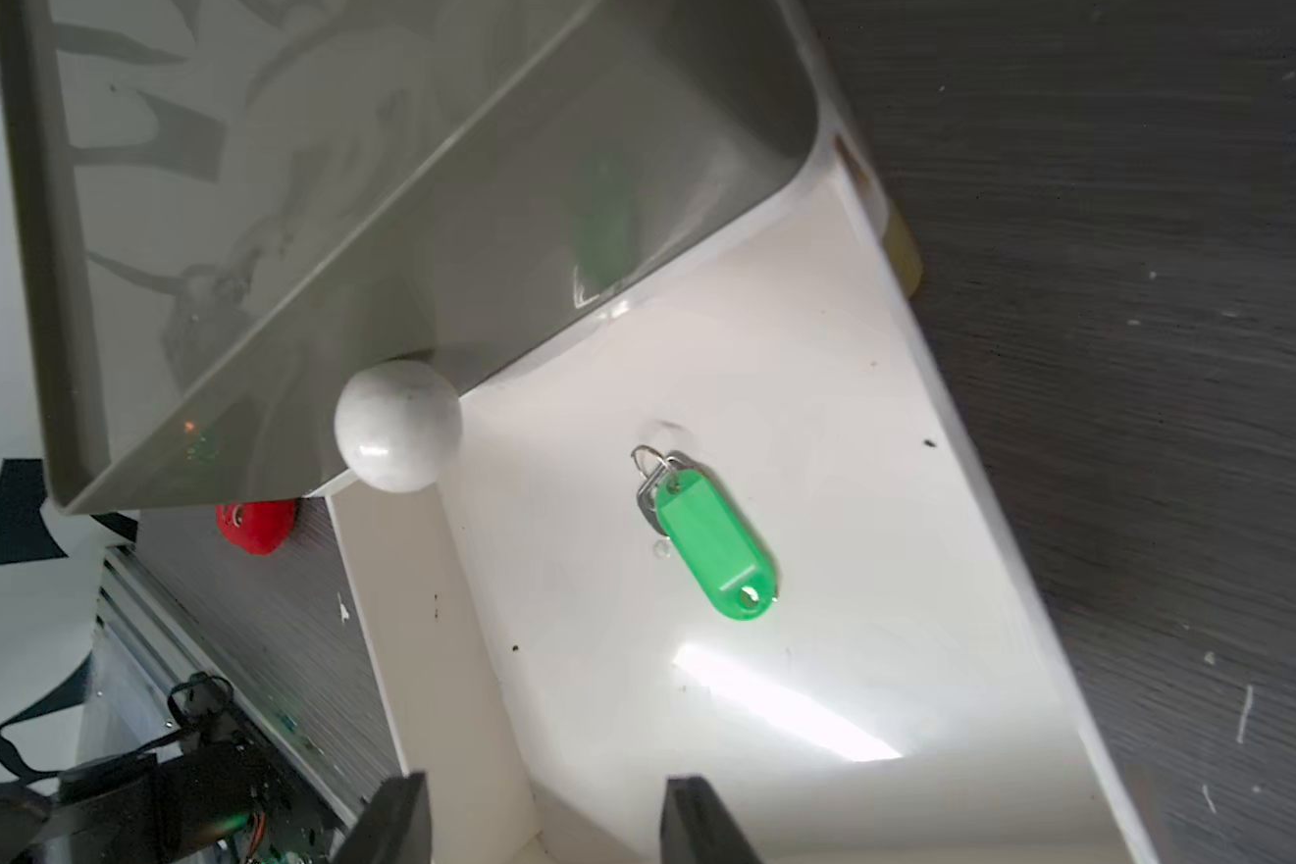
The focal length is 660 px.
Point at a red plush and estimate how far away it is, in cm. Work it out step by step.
Pixel: (255, 525)
Edges: (220, 531), (295, 527)
Span in pixels = sqrt((295 - 220)^2 + (531 - 527)^2) = 75 px
Real span ≈ 5.3 cm
Depth = focal length * real span / span in pixels = 660 * 5.3 / 75 = 46.6 cm
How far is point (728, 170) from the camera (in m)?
0.113
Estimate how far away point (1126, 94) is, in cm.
20.9
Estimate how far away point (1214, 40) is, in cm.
19.8
